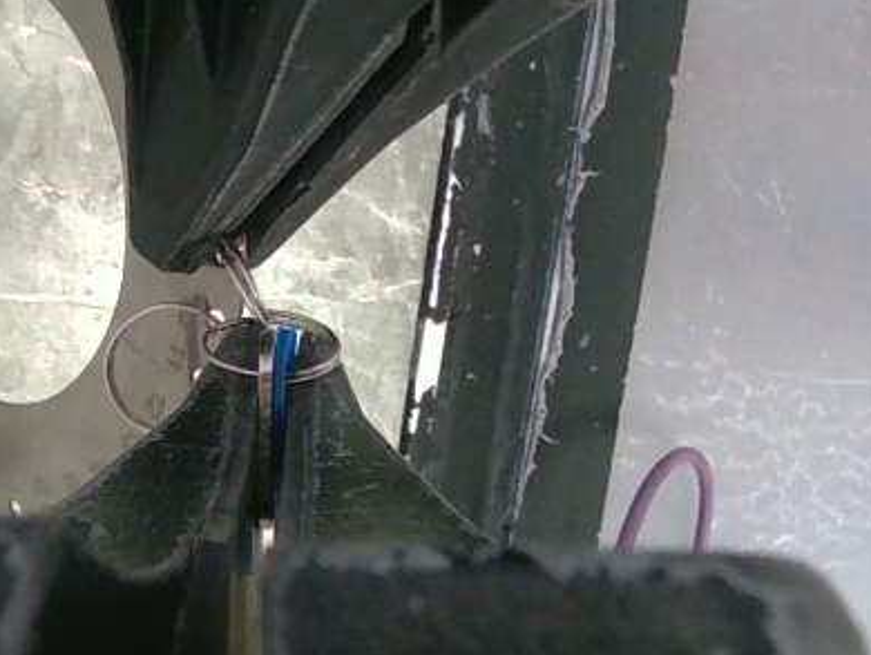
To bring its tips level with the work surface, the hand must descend 18.1 centimeters.
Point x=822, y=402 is 0.0 centimeters above the work surface.
